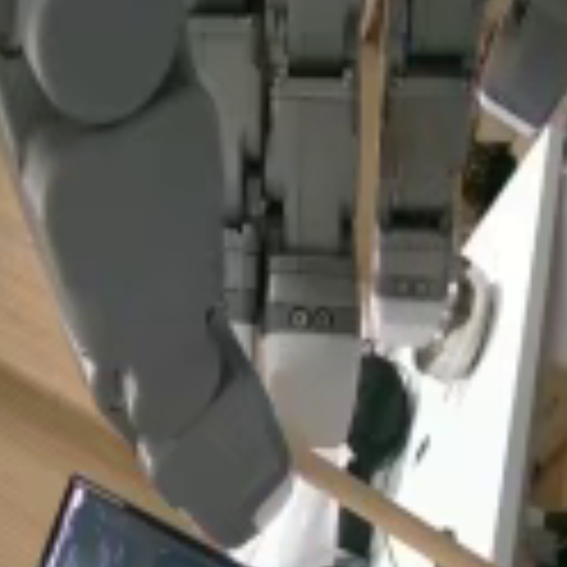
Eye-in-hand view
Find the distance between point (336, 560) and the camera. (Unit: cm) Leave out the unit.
91.0
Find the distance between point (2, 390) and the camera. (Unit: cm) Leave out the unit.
252.1
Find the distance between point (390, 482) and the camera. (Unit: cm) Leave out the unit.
84.8
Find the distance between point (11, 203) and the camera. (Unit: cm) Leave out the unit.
255.8
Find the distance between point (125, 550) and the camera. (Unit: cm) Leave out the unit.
81.8
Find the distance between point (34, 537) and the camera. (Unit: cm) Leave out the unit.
237.7
